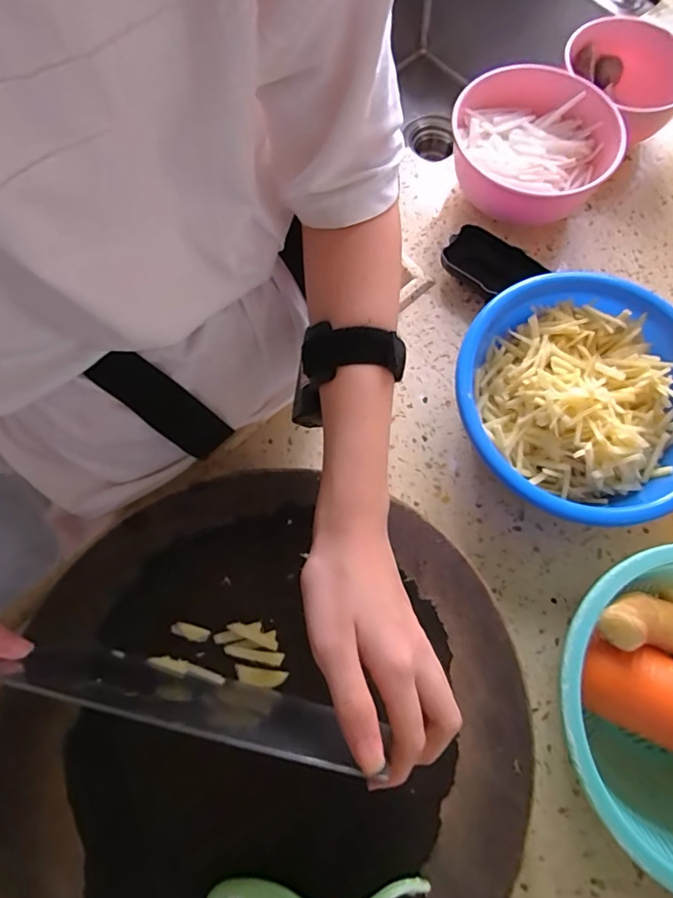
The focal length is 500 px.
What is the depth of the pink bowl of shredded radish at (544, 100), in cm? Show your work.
Edges: (453, 144), (626, 144)
Real span: about 16.8 cm
Span in pixels = 626 - 453 = 173 px
Distance from the camera = focal length * real span / span in pixels = 500 * 16.8 / 173 = 48.6 cm
